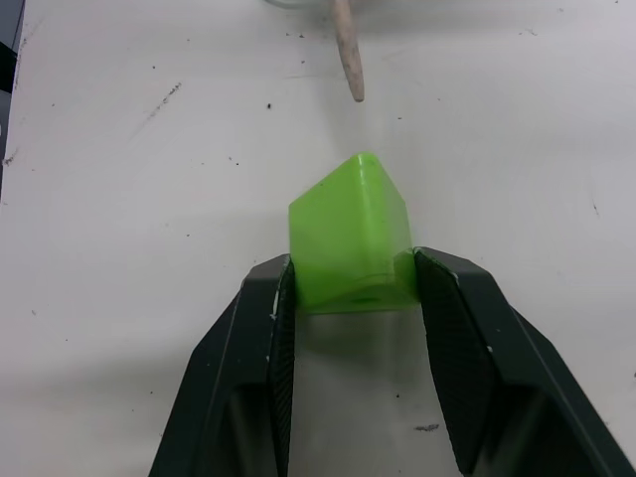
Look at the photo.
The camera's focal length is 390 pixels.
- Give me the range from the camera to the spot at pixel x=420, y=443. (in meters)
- The spot at pixel x=420, y=443 sits about 0.086 m away.
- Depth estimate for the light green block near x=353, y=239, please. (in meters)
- Somewhere near 0.081 m.
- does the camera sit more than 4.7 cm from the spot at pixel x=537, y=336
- Yes.
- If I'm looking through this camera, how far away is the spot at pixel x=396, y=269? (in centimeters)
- It's 7.8 cm away.
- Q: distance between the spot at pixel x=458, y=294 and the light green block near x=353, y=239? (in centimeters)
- approx 2.3 cm
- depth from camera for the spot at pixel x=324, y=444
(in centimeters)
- The depth is 8.7 cm.
